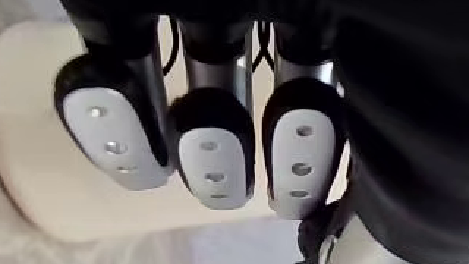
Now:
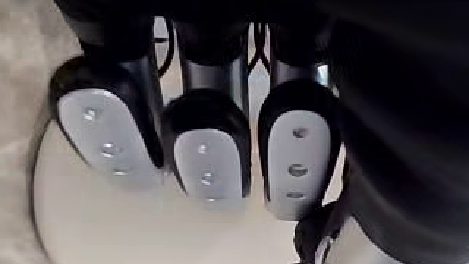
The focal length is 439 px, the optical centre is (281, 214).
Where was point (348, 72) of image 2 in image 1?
on the gripper
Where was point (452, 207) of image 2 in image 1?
on the gripper
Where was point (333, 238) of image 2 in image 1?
on the gripper
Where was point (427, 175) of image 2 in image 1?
on the gripper
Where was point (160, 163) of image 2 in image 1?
on the gripper
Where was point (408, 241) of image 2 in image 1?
on the gripper
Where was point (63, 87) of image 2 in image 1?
on the gripper
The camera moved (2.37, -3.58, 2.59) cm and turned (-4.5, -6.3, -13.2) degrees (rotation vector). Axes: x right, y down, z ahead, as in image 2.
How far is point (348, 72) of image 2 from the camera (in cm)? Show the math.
Same point in image 1: it moves with the camera, so can't triangulate
Depth by eye ≈ 6.1 cm
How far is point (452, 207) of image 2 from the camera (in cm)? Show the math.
Same point in image 1: it moves with the camera, so can't triangulate
Depth by eye ≈ 6.4 cm
